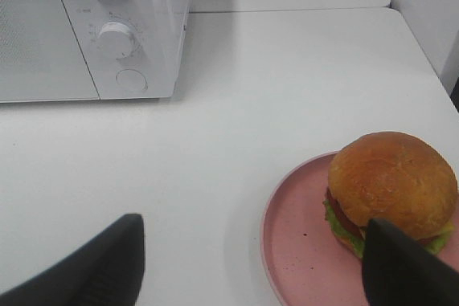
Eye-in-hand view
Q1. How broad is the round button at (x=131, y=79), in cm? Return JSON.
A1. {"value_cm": 3.4}

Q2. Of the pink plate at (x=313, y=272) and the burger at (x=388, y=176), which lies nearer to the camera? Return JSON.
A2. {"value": "burger"}

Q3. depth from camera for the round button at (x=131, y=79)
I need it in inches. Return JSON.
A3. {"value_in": 19.1}

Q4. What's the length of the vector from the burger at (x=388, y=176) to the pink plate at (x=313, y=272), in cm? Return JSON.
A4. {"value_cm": 11.3}

